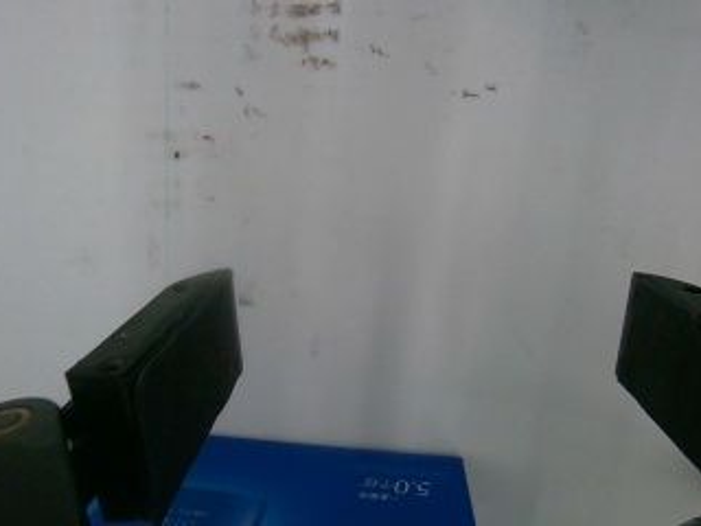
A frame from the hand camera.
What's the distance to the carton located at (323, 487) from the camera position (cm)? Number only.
22.2
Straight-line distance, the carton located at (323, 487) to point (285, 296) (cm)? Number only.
9.1
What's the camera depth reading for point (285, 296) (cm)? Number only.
23.8
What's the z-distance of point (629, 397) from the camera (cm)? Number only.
23.4
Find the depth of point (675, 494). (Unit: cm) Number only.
24.4
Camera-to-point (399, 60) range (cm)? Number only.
21.0
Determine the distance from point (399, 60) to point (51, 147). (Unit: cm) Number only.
16.8
